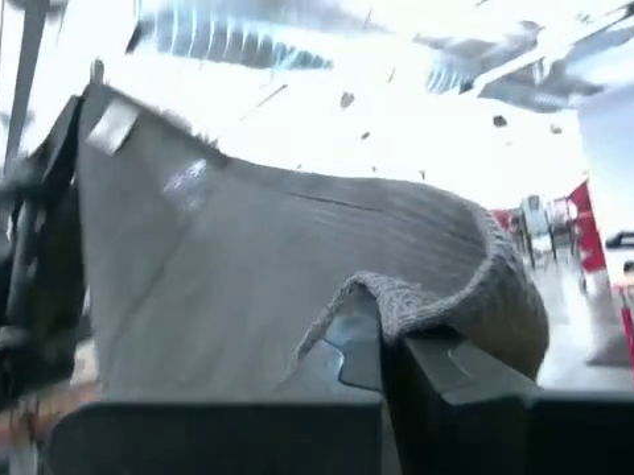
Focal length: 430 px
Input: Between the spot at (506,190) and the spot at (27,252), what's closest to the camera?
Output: The spot at (27,252) is nearer.
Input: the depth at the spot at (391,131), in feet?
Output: Looks like 15.3 ft.
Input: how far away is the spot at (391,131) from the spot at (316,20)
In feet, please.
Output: roughly 5.8 ft
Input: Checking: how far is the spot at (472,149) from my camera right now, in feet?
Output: Maybe 16.6 ft.
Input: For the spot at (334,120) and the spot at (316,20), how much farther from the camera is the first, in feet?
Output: Roughly 4.2 ft farther from the camera.
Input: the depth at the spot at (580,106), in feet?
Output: Roughly 17.6 ft.
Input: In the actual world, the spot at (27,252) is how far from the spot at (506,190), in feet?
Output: Straight line: 18.2 ft.
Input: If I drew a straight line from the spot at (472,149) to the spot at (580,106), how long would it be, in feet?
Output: Just about 5.6 ft.
